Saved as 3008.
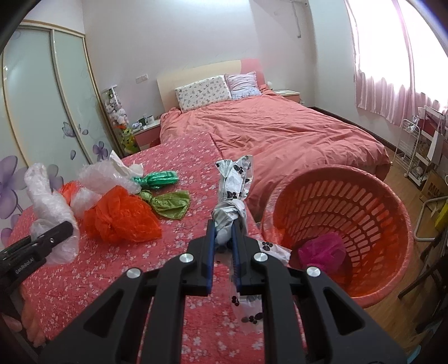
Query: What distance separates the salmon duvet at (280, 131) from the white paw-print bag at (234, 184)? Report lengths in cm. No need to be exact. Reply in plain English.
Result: Measured point to point, the salmon duvet at (280, 131) and the white paw-print bag at (234, 184) are 108 cm apart.
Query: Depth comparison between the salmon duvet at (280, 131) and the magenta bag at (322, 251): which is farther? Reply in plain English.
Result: Between the salmon duvet at (280, 131) and the magenta bag at (322, 251), the greater distance from the camera belongs to the salmon duvet.
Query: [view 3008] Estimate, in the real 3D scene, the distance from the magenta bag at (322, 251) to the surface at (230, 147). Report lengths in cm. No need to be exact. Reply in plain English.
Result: The magenta bag at (322, 251) and the surface at (230, 147) are 75 cm apart.
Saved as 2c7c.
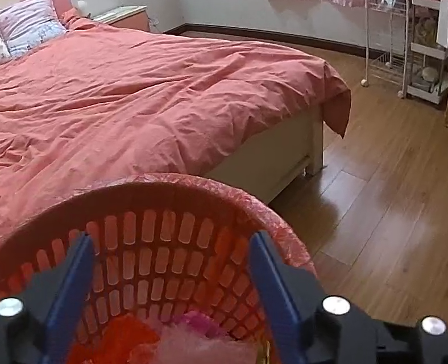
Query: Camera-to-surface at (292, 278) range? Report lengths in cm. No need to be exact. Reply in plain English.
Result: The estimated depth of the surface at (292, 278) from the camera is 10 cm.
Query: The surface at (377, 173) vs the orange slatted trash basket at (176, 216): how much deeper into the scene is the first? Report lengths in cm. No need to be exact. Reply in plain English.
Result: Measured from the camera, the surface at (377, 173) sits behind the orange slatted trash basket at (176, 216) by 102 cm.
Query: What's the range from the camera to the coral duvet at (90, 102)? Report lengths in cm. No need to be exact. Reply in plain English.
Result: The depth of the coral duvet at (90, 102) is 107 cm.
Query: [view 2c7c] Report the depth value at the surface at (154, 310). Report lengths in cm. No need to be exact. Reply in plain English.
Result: The distance from the camera to the surface at (154, 310) is 40 cm.
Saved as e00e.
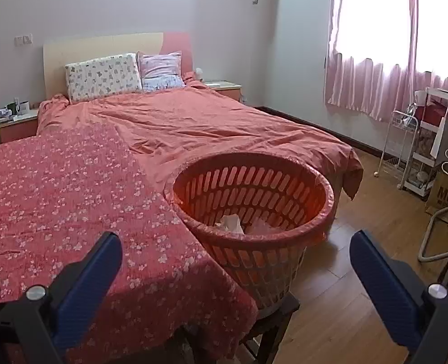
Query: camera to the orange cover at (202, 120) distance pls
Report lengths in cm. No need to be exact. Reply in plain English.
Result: From the lens, the orange cover at (202, 120) is about 165 cm away.
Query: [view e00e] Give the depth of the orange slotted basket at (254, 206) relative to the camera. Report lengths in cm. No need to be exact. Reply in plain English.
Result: The orange slotted basket at (254, 206) appears at a camera distance of 62 cm.
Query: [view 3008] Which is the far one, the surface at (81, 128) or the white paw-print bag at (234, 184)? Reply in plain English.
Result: As for the surface at (81, 128) and the white paw-print bag at (234, 184), the farther away is the surface at (81, 128).
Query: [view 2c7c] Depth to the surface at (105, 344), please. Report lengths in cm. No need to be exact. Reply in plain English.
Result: The camera's distance to the surface at (105, 344) comes out to 34 cm.
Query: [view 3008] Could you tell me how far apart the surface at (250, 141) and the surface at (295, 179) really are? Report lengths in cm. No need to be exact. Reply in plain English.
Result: A string stretched from the surface at (250, 141) to the surface at (295, 179) would measure 75 cm.
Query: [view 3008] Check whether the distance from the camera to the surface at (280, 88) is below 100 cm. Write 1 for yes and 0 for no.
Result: 0
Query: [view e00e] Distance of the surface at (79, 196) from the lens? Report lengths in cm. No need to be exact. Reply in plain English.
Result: The surface at (79, 196) is at a depth of 39 cm.
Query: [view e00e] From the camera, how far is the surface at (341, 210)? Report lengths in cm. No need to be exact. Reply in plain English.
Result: The surface at (341, 210) appears at a camera distance of 165 cm.
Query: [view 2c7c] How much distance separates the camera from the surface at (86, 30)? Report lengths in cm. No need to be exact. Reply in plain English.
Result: From the lens, the surface at (86, 30) is about 187 cm away.
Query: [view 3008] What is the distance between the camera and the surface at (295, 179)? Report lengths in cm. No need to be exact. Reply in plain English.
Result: The depth of the surface at (295, 179) is 30 cm.
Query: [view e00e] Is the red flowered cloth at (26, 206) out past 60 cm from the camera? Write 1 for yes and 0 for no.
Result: 0
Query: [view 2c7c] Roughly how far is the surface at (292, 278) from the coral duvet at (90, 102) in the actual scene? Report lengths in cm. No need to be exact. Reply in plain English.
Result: The surface at (292, 278) and the coral duvet at (90, 102) sit about 111 cm from each other.
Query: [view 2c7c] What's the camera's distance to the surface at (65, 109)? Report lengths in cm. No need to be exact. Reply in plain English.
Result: The estimated depth of the surface at (65, 109) from the camera is 108 cm.
